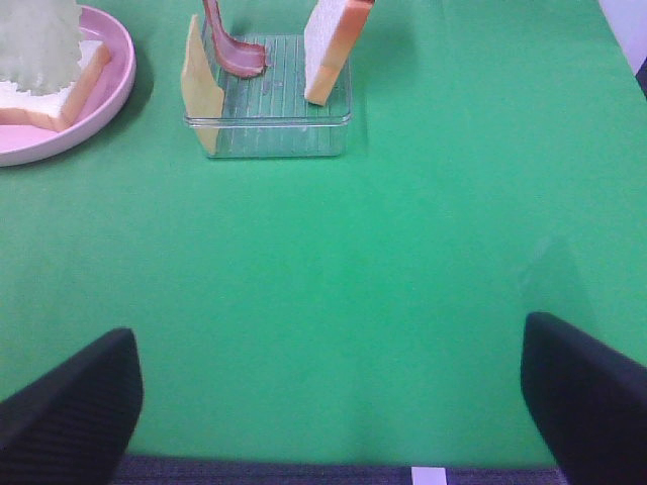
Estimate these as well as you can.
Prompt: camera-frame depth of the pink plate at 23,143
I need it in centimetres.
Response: 43.9 cm

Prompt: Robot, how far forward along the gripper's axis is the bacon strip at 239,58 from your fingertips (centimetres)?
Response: 42.8 cm

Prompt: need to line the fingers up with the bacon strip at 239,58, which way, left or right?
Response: left

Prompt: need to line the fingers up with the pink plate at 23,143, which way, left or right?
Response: left

